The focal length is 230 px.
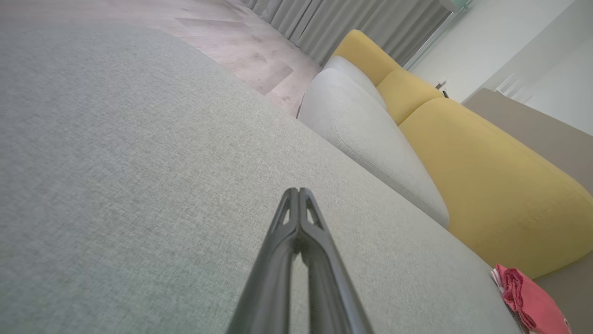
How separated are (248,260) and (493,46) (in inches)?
96.97

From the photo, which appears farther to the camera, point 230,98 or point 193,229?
point 230,98

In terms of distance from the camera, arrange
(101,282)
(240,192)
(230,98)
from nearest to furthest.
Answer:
(101,282) < (240,192) < (230,98)

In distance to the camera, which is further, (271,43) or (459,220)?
(271,43)

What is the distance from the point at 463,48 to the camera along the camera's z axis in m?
2.071

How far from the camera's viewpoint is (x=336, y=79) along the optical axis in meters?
1.177

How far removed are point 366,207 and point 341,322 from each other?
27.3cm

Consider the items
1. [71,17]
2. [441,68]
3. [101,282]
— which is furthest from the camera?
[441,68]

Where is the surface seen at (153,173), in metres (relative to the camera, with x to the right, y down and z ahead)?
(-0.105, -0.002, 0.164)

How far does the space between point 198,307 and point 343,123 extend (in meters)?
0.652

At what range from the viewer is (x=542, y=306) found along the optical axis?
393mm

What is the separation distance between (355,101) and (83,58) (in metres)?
0.882

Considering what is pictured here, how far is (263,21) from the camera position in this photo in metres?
3.006

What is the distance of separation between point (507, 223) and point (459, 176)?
27.3cm

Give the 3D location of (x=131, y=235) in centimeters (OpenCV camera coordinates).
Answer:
(-9.7, 3.5, 13.1)

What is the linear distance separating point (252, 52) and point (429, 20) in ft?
8.417

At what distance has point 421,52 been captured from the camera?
2.940 m

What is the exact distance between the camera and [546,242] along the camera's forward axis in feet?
2.081

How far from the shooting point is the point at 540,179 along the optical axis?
65.4 cm

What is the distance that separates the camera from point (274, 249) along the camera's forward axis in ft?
0.241

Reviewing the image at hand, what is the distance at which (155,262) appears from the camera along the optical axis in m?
0.130

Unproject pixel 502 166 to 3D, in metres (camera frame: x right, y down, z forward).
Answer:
(0.726, -0.037, 0.772)

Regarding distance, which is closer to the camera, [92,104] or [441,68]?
[92,104]
